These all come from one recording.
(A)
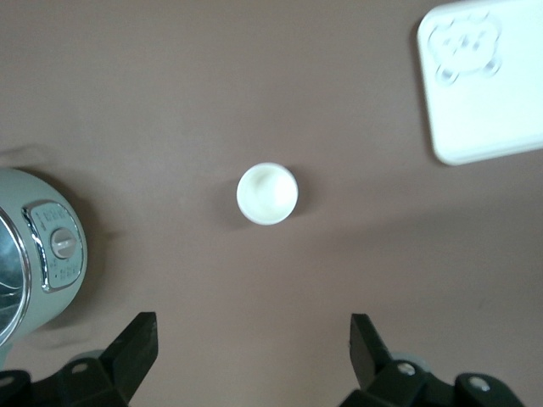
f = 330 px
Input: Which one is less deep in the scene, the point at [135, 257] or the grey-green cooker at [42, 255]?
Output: The grey-green cooker at [42, 255].
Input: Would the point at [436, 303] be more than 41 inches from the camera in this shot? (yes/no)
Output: No.
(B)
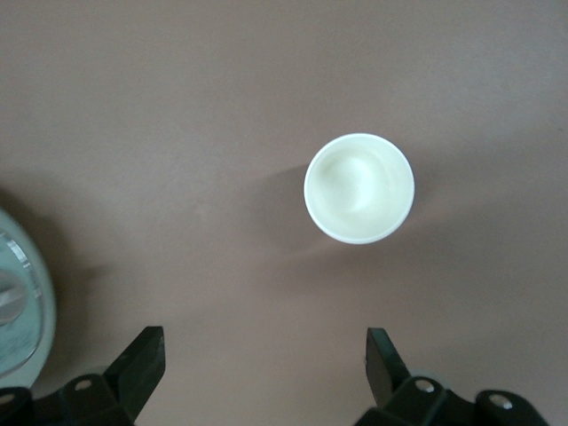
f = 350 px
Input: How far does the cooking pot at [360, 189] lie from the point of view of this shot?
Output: About 12.6 inches.
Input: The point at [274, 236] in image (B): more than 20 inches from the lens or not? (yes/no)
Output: No.
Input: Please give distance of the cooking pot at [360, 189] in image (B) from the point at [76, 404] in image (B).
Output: About 10.6 inches.
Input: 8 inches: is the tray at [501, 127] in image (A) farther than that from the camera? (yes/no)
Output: Yes.
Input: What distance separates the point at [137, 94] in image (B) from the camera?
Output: About 12.5 inches.
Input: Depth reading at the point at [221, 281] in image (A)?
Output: About 20.5 inches.
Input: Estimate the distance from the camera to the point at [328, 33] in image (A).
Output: About 18.8 inches.
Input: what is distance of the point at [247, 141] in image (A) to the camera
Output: About 19.6 inches.
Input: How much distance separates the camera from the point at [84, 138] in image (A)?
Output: About 19.7 inches.
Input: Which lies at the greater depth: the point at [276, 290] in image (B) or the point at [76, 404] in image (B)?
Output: The point at [276, 290] in image (B).
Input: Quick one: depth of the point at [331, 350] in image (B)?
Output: About 13.5 inches.
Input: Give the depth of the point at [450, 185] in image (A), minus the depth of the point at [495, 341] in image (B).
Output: 6.3 inches.
